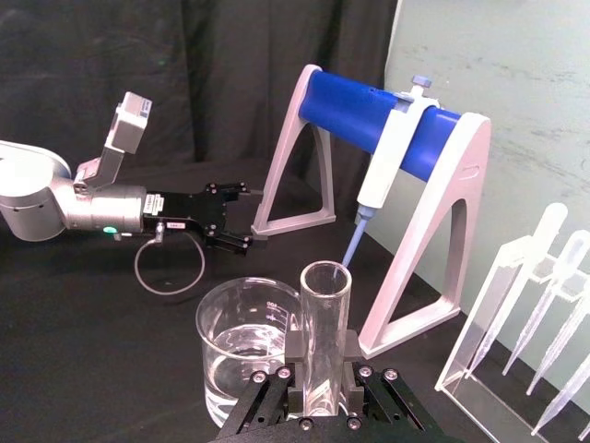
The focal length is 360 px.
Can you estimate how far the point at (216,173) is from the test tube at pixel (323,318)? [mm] Roughly 758 mm in a straight line.
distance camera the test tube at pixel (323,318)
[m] Maybe 0.127 m.
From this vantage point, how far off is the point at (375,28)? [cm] I'd estimate 86.9 cm.
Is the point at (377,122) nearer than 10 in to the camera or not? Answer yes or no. no
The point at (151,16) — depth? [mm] That's 693 mm.
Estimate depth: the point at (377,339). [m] 0.412 m, roughly.
